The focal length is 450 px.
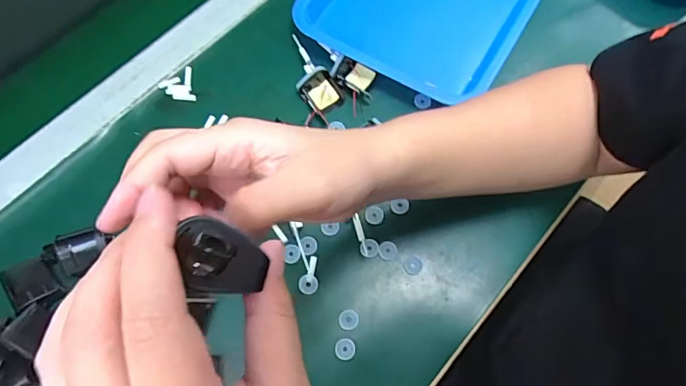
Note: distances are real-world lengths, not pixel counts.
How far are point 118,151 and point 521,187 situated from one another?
38.1 cm

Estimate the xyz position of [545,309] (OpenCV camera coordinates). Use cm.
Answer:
(15.3, 8.8, 33.8)

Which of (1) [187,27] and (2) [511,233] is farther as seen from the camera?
(1) [187,27]

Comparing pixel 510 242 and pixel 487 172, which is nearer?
pixel 487 172

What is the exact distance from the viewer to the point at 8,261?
1.334 feet

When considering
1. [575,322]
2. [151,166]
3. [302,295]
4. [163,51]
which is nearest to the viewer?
[151,166]

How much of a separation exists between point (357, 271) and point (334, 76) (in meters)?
0.20

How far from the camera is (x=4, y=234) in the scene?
1.350ft

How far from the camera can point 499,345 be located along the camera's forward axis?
36.0 centimetres

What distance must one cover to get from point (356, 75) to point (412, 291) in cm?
23.3

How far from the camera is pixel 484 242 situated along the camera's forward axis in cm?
42.0

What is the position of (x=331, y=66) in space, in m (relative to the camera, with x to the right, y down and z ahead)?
(-0.012, -0.136, 0.482)

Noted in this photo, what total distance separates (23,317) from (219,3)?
0.37 m

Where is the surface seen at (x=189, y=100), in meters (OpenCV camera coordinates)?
(-0.162, -0.098, 0.472)

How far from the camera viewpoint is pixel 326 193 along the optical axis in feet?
0.73

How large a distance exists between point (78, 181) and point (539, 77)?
43.0cm

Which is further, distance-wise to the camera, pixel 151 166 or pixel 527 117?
pixel 527 117

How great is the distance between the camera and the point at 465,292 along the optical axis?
415 mm

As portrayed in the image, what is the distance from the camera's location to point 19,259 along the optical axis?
0.41 m

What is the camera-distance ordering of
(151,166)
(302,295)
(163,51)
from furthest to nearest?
1. (163,51)
2. (302,295)
3. (151,166)

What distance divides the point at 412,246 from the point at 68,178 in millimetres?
335

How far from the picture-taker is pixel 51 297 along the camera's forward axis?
1.266ft

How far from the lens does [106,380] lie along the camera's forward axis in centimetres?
13.6
